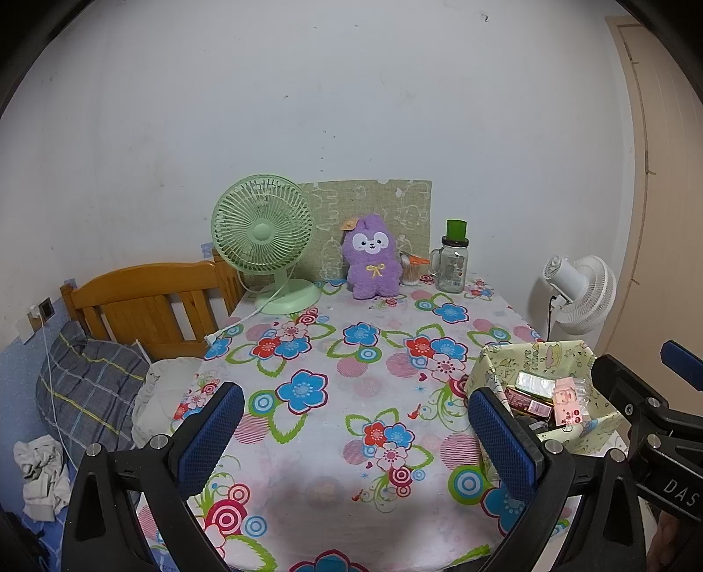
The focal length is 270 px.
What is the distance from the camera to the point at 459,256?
635mm

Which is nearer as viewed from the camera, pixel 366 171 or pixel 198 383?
pixel 198 383

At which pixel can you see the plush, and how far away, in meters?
[372, 258], 0.649 meters

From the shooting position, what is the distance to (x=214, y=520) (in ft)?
0.684

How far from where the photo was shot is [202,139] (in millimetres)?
556

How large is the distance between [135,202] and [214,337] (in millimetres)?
562

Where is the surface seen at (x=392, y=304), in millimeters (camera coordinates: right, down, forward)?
(90, -7, 640)

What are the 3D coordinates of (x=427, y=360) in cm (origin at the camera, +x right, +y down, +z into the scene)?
(12.8, 9.2, 45.7)

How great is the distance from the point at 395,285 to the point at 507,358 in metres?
0.382

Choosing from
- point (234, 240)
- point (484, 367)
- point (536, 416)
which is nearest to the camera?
point (536, 416)

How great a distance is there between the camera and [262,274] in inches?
22.09

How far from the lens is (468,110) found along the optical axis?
0.570 metres

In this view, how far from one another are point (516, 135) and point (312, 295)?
2.605 feet

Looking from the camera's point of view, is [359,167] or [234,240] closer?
[234,240]

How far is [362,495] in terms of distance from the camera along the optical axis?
25.4 cm

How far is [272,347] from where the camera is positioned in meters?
0.513

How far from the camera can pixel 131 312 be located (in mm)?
732

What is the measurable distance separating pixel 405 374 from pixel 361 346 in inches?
4.31
